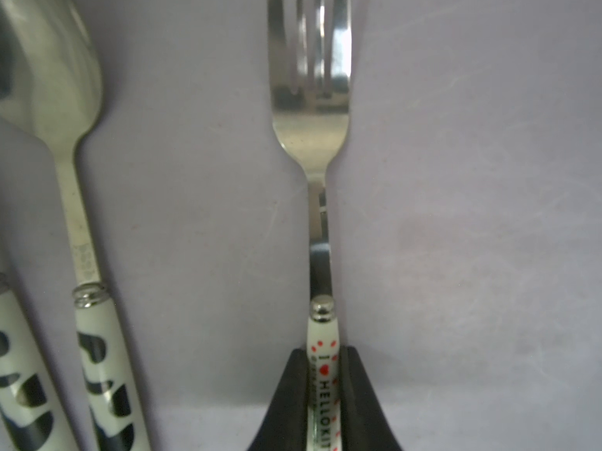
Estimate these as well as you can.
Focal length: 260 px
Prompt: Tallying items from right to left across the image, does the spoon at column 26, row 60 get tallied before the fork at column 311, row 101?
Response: No.

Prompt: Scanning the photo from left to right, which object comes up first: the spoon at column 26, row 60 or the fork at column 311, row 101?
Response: The spoon.

